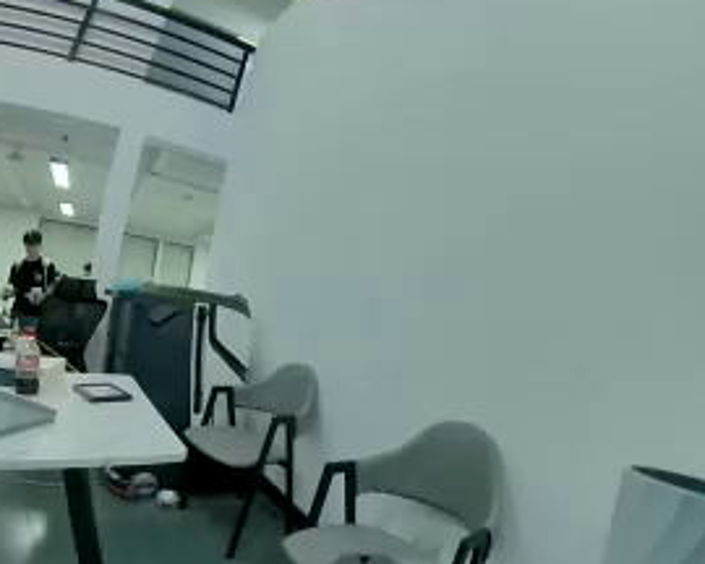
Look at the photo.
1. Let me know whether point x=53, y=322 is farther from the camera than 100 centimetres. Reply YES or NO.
YES
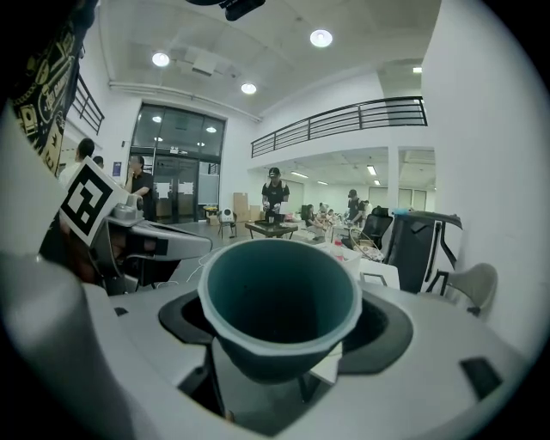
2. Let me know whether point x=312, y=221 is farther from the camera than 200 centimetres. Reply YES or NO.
YES
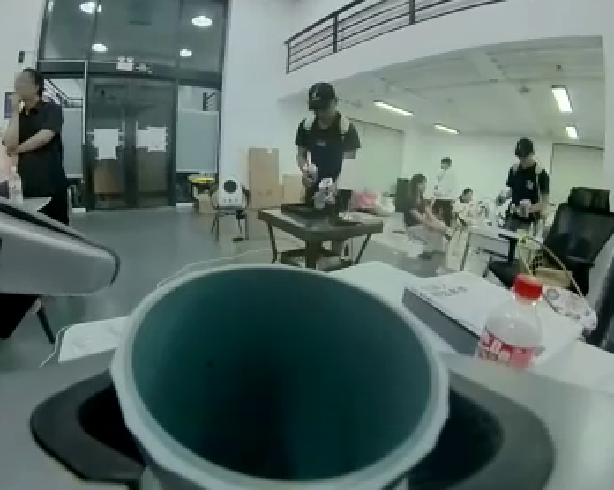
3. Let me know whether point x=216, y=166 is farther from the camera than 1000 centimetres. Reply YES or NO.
NO
